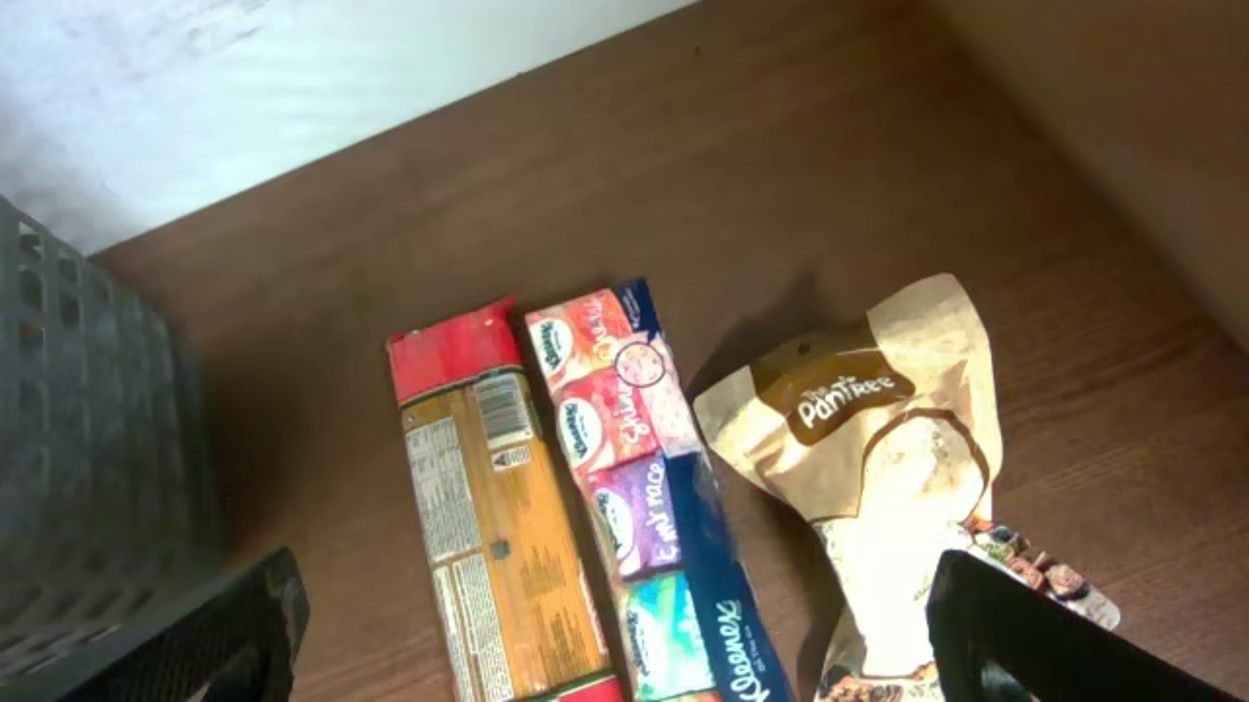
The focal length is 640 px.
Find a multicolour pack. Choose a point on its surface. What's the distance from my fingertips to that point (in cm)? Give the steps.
Where the fingertips would meet: at (617, 581), depth ≈ 9.5 cm
Multicolour pack: at (699, 652), depth ≈ 27.9 cm
Forward = object depth − fingertip depth = 27.9 − 9.5 = 18.4 cm
Right of the fingertips ≈ 3.6 cm
Down from the fingertips ≈ 9.9 cm
Distance = √(forward² + right² + down²) = √(18.4² + 3.6² + 9.9²) = 21.2 cm
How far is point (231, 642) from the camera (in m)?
0.078
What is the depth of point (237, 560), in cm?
40.0
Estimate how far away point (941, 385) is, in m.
0.303
